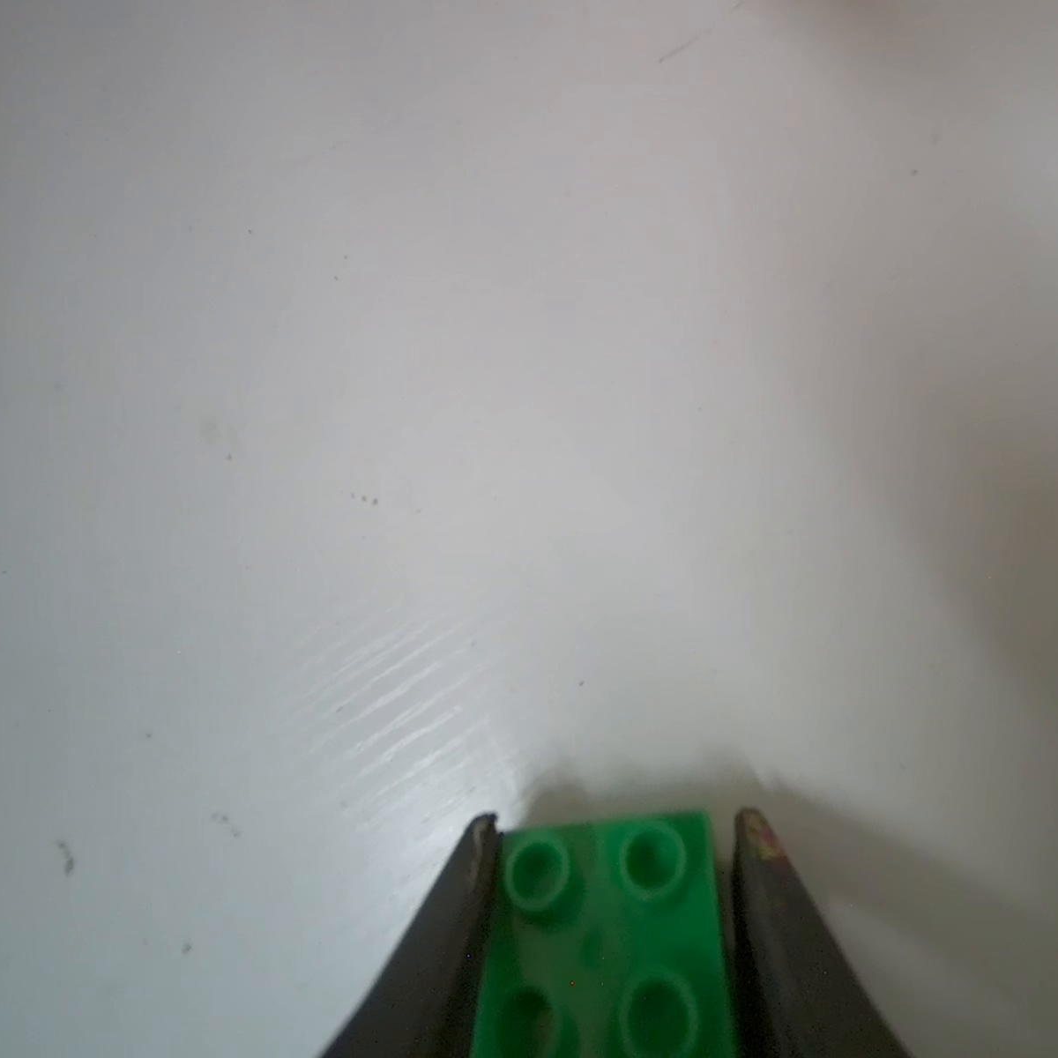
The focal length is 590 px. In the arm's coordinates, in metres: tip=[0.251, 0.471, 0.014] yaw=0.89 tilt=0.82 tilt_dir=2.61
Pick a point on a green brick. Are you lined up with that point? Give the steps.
Green brick: pixel (607, 964)
Going straight down, the gripper lands at: (621, 857)
Offset right in the image ≈ 0.000 m
Offset up in the image ≈ -0.011 m
Image right, in the arm's axes = (cos(yaw), sin(yaw)) = (cos(0.89), sin(0.89)) = (0.629, 0.777)
Image up, in the arm's axes = (-sin(yaw), cos(yaw)) = (-0.777, 0.629)
Move = offset right × image right + offset up × image up = 0.000 × (0.629, 0.777) + (-0.011) × (-0.777, 0.629) = (0.009, -0.007) m
New position = tip + move = (0.251, 0.471) + (0.009, -0.007) = (0.260, 0.464) m
Distance to move = √(0.009² + (-0.007)²) = 0.011 m
Lined up (within 0.02 m)? 0.011 < 0.02, so yes
